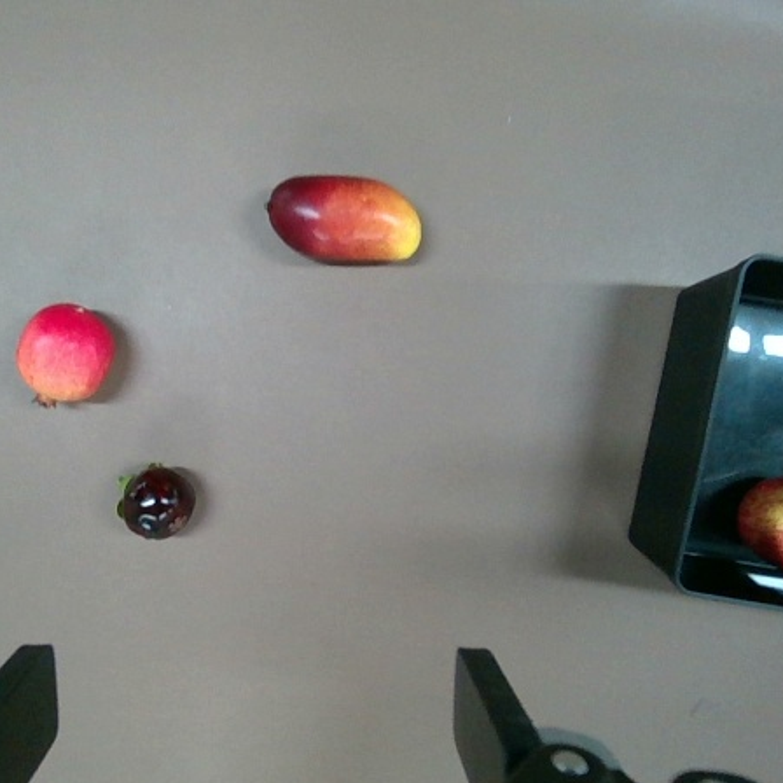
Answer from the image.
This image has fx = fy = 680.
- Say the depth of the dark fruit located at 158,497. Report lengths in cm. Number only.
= 54.9
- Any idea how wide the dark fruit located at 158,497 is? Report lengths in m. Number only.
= 0.059
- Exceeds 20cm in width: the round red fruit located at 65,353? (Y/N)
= N
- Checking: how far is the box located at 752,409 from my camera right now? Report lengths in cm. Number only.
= 56.0
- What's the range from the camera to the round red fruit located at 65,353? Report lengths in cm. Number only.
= 52.2
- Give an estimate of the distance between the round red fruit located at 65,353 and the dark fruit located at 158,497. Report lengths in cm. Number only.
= 13.4
